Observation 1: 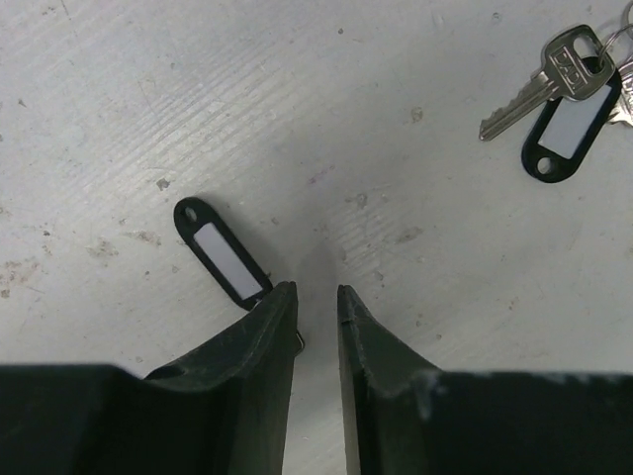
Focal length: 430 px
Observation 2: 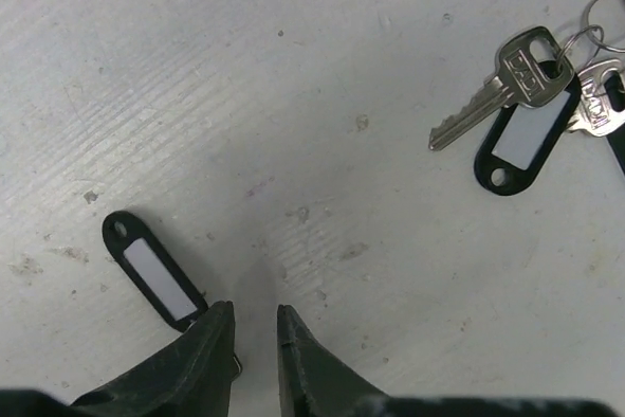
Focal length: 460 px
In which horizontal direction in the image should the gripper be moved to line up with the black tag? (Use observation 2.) Right.
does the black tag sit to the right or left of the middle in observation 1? Right.
